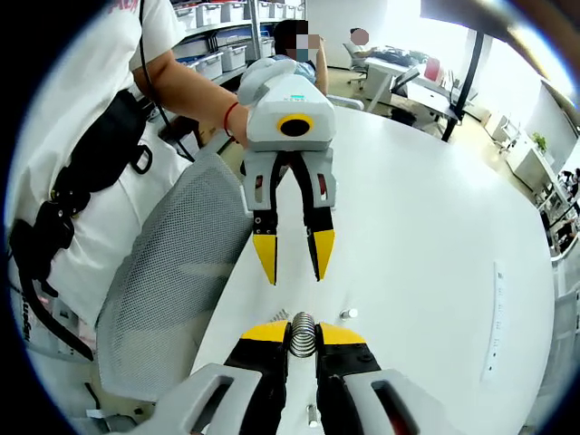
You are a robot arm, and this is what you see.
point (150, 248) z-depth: 22.3 centimeters
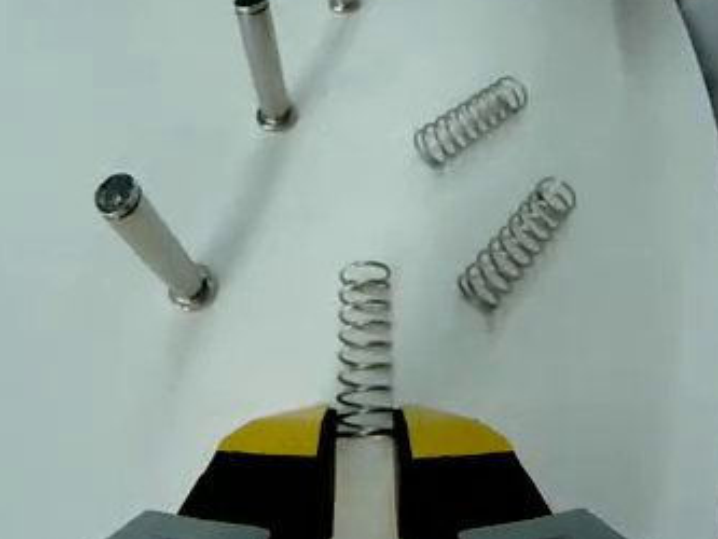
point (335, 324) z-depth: 14.3 centimeters
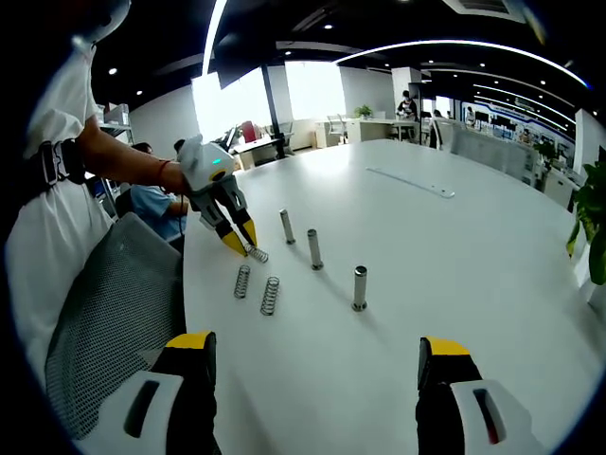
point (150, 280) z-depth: 24.0 centimeters
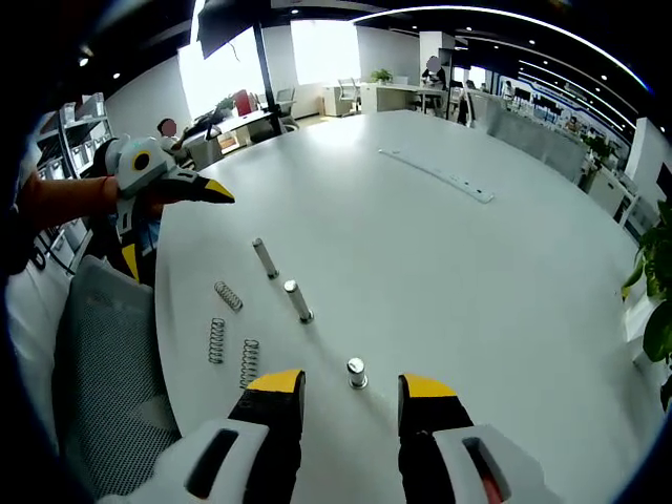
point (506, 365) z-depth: 16.9 centimeters
